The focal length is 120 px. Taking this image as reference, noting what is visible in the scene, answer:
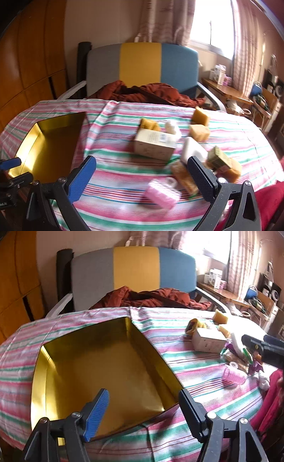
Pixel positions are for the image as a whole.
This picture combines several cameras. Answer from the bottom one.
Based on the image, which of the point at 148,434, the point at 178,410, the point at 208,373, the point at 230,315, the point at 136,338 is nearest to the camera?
the point at 148,434

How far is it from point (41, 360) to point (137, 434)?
0.293 metres

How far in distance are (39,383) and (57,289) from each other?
1105 mm

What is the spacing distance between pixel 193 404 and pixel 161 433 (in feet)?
0.434

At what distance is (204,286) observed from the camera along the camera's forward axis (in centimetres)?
111.2

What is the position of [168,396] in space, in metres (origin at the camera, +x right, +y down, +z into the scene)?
(0.054, 0.098, 0.224)

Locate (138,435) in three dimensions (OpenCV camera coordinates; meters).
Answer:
(-0.006, 0.147, 0.164)

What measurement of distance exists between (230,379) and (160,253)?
1.073 m

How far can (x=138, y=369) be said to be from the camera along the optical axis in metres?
0.275

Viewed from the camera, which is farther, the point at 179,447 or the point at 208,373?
the point at 208,373

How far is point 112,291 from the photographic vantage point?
0.633 metres

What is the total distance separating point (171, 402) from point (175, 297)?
601mm

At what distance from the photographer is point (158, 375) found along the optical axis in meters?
0.260

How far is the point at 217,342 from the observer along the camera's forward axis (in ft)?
1.003

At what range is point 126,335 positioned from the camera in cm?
36.7

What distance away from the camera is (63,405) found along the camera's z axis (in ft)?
0.647

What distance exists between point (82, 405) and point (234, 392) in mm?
347

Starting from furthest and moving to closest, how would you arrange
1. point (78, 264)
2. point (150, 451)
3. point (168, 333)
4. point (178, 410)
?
point (78, 264) > point (168, 333) > point (178, 410) > point (150, 451)

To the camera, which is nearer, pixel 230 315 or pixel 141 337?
pixel 141 337

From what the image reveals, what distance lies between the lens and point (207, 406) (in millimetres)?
200

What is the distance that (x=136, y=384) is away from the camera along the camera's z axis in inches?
9.67

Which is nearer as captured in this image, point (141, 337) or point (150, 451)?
point (150, 451)

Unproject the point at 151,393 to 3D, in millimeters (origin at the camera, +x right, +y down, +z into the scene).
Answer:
(19, 93, 232)
